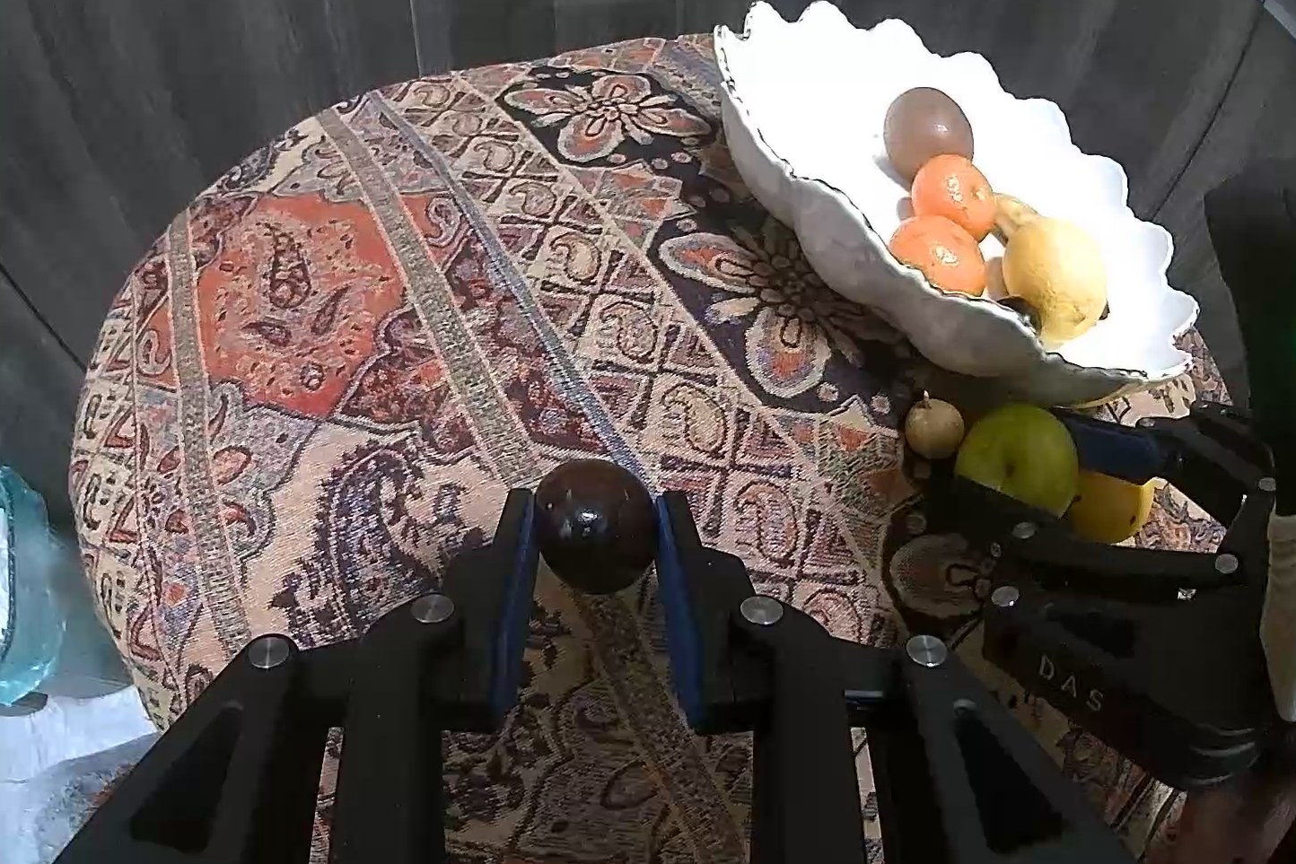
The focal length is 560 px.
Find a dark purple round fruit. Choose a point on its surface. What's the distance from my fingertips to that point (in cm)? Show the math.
Where the fingertips would meet: pixel (593, 510), depth ≈ 13.1 cm
Dark purple round fruit: pixel (594, 516), depth ≈ 10.6 cm
Forward = object depth - fingertip depth = 10.6 - 13.1 = -2.5 cm
Right of the fingertips ≈ 0.0 cm
Down from the fingertips ≈ -0.5 cm
Total distance = sqrt(forward^2 + right^2 + down^2) = sqrt((-2.5)^2 + 0.0^2 + (-0.5)^2) = 2.5 cm
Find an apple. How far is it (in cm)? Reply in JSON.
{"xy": [1018, 451], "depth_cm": 13.8}
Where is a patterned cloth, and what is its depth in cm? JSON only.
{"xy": [459, 285], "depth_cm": 20.7}
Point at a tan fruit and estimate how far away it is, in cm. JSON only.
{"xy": [1053, 265], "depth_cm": 17.3}
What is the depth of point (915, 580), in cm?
15.1
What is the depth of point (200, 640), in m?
0.12
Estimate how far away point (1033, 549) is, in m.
0.10
